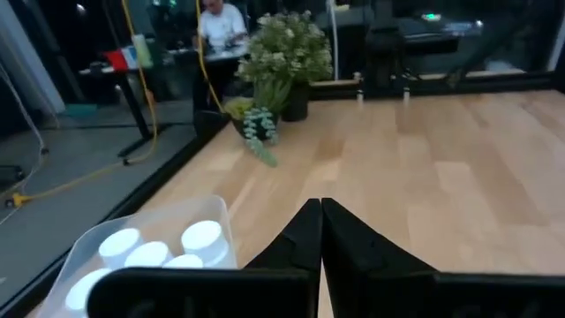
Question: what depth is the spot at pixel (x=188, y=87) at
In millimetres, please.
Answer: I'd estimate 3710 millimetres.

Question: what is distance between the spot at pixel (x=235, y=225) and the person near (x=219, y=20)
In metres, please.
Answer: The distance is about 2.474 metres.

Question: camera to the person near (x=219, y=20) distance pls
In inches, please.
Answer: It's about 95.5 inches away.

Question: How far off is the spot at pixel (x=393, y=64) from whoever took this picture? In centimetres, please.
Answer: 68.1 centimetres, roughly.

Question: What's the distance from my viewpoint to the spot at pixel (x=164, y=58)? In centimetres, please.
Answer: The depth is 219.3 centimetres.

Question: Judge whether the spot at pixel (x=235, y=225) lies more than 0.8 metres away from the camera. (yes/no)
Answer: no

